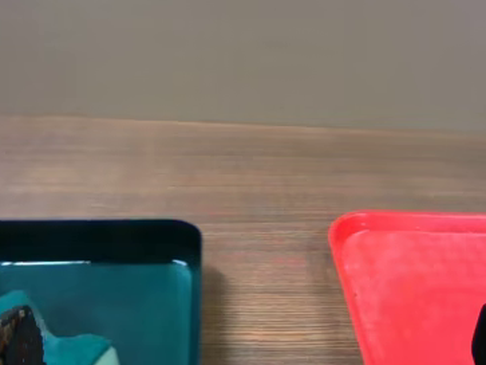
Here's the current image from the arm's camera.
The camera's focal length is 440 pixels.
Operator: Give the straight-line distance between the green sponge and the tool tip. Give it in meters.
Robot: 0.186
